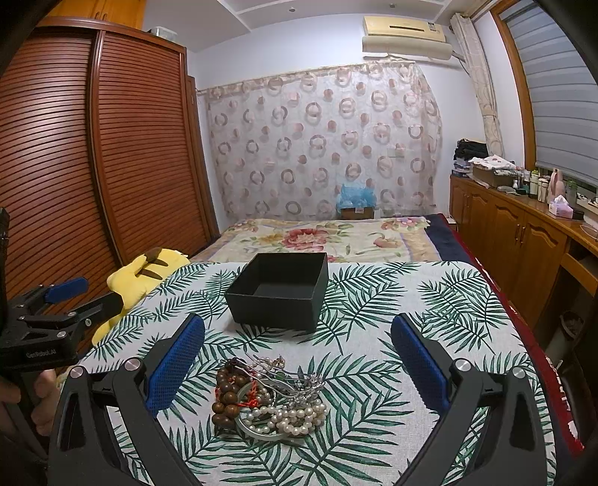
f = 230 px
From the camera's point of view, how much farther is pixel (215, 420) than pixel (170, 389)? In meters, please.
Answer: 0.096 meters.
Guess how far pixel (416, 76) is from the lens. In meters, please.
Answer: 1.458 meters.
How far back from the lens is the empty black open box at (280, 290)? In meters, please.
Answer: 0.396 meters.
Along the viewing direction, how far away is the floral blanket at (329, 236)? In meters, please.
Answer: 1.329 meters.
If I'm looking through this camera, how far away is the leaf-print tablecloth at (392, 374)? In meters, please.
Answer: 0.214 meters.
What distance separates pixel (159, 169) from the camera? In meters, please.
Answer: 1.004 meters.
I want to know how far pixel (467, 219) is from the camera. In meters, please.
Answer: 1.563 meters.
